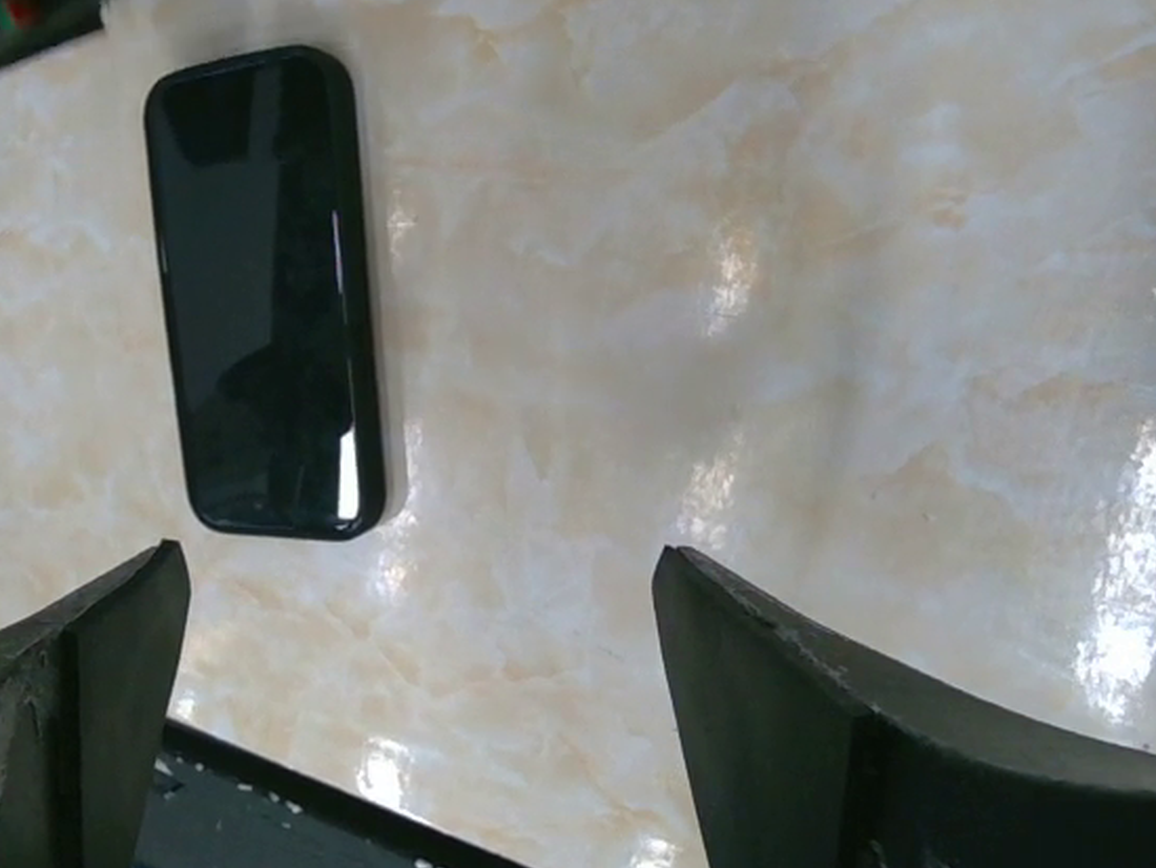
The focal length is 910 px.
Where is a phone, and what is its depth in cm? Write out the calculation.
Position in the image: (255, 169)
Edge pixels: (244, 55), (285, 534)
Apparent size = √((285 − 244)² + (534 − 55)²) = 481 px
Actual size ≈ 15.1 cm
Depth = focal length × actual size ÷ apparent size = 910 × 15.1 ÷ 481 = 28.6 cm
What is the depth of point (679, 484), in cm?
25.0
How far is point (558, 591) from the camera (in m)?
0.273
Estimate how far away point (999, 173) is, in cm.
20.2
